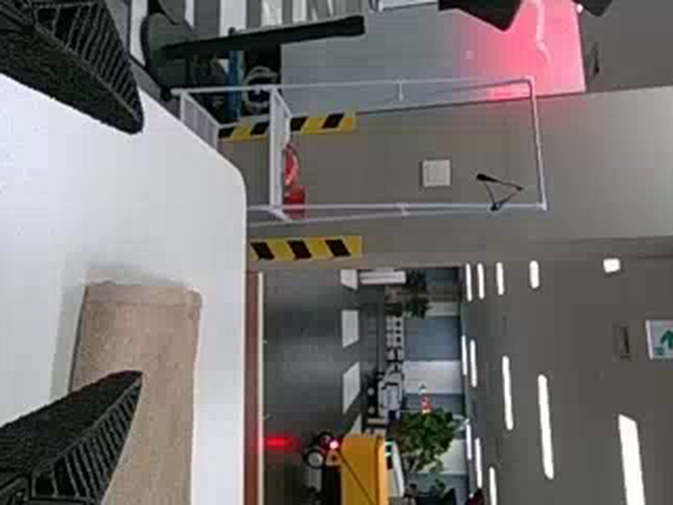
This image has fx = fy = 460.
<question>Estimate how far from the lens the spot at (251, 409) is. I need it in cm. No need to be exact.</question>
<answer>about 293 centimeters</answer>
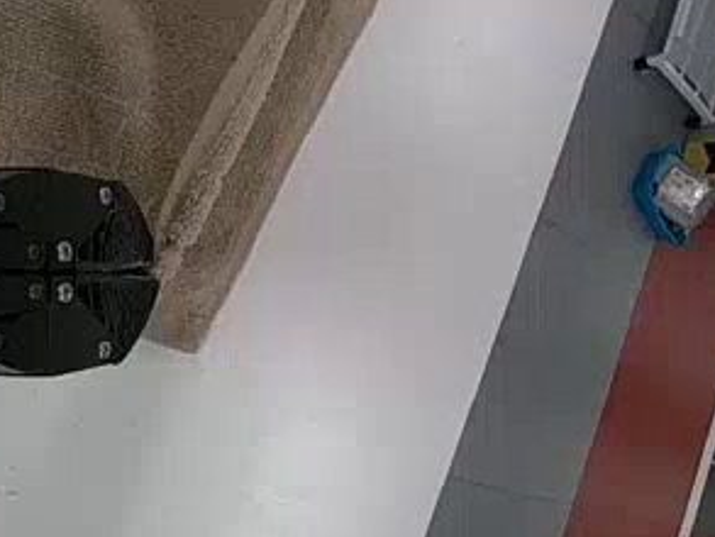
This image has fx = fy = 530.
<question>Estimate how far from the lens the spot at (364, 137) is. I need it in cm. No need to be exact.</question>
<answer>about 32 centimeters</answer>
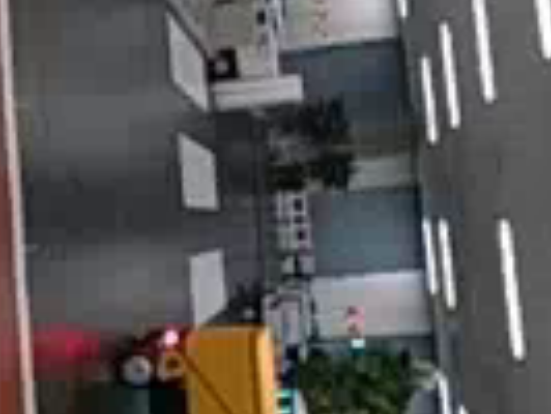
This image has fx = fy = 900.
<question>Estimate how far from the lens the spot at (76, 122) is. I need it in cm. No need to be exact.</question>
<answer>about 404 centimeters</answer>
